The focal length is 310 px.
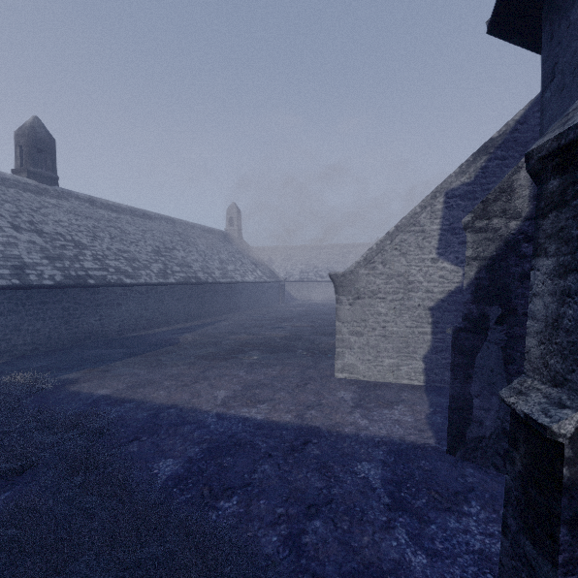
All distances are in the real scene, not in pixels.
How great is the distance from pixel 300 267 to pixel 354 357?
1620 inches

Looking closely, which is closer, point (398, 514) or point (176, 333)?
point (398, 514)

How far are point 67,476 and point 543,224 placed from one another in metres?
6.51

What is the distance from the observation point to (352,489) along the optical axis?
4.56 m

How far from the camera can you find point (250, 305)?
3178 cm

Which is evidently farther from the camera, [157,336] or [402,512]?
[157,336]

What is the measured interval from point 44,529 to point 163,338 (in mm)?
13293

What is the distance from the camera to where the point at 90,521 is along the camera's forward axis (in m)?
3.49

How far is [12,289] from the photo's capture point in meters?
12.5

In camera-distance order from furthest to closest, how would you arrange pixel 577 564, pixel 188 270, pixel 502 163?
pixel 188 270, pixel 502 163, pixel 577 564

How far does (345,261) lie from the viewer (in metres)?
48.8

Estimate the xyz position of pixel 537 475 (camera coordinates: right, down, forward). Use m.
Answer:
(1.67, 1.25, 2.03)

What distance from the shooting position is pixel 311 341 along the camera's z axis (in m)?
15.4

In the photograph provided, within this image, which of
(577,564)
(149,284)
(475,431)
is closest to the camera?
(577,564)

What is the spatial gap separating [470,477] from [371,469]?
4.96 ft

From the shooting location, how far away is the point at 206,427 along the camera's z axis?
657 cm

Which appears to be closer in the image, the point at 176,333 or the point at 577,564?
the point at 577,564

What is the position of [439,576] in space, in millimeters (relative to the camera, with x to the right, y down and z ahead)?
(1580, 3008, 3192)

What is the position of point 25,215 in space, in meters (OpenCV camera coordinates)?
(-13.55, -3.76, 16.38)

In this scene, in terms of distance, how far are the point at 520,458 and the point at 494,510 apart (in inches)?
108

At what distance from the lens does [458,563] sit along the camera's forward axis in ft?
10.9

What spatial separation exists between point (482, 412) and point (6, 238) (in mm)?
18720

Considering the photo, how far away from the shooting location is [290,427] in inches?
256
